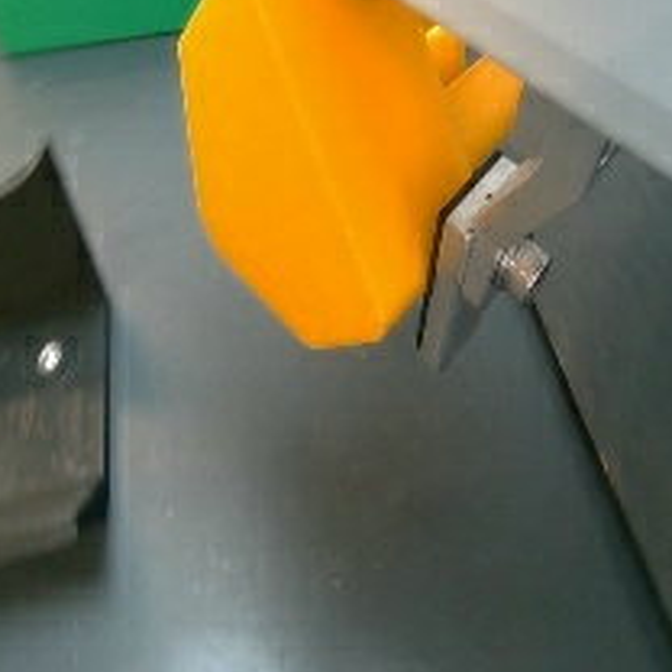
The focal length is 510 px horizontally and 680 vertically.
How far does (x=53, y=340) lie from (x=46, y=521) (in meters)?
0.086

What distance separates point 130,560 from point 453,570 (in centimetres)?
12.7

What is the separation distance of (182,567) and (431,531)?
10.0 centimetres

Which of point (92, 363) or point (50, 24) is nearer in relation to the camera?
point (92, 363)

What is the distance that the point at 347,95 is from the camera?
0.110m

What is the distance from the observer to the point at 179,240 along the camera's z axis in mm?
270

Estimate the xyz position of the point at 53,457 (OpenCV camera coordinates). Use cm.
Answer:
(-11.7, 3.8, 20.5)

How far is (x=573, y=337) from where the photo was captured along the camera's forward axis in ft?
0.761

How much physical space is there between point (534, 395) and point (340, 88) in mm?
168

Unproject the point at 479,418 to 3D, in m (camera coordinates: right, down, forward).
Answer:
(0.065, 0.028, 0.230)

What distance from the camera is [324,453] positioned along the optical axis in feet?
0.718

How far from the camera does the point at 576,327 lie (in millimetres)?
232

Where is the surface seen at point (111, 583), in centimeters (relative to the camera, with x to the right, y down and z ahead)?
(-8.7, 7.2, 19.1)

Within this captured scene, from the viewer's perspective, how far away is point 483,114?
14.5 centimetres

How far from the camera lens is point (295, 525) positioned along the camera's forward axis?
0.205 metres

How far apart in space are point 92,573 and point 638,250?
247 mm

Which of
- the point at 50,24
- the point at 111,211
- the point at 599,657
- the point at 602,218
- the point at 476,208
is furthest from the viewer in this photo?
the point at 50,24

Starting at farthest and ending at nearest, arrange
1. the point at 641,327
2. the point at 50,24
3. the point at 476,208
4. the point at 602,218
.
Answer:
the point at 50,24, the point at 602,218, the point at 641,327, the point at 476,208

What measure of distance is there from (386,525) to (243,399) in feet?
0.248

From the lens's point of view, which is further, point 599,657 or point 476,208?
point 599,657

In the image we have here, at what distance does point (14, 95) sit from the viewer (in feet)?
1.047

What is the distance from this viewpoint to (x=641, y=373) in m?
0.208
